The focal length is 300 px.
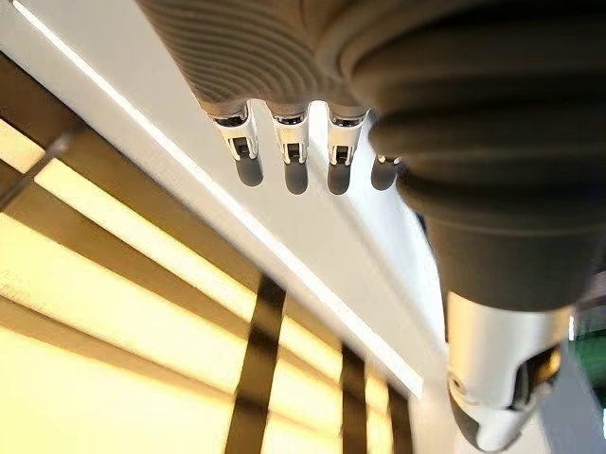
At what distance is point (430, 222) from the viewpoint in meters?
0.07

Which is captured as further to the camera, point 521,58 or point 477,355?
point 477,355

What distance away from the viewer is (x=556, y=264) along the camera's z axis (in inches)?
2.39

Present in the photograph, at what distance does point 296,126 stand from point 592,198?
0.398 ft

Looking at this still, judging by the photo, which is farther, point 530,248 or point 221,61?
point 221,61

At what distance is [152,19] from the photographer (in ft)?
0.24

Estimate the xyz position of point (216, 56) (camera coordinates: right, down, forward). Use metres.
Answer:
(-0.024, -0.049, 0.077)

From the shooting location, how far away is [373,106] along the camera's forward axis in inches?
2.51

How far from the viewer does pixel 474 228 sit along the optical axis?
0.193ft

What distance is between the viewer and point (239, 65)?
3.09 inches

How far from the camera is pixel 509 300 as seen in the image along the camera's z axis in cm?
7.1

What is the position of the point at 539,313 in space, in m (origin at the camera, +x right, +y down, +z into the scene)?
(0.056, 0.017, 0.072)

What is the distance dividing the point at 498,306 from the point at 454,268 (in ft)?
0.05

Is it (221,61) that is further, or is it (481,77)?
(221,61)

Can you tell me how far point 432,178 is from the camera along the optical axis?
6.1cm

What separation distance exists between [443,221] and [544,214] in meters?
0.02

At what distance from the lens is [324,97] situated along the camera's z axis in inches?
3.26

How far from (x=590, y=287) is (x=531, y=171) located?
0.04 meters

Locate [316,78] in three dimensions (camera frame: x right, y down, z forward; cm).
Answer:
(0.2, -4.3, 7.7)

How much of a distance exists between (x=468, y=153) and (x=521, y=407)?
10.4 centimetres

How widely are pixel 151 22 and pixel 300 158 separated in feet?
0.36
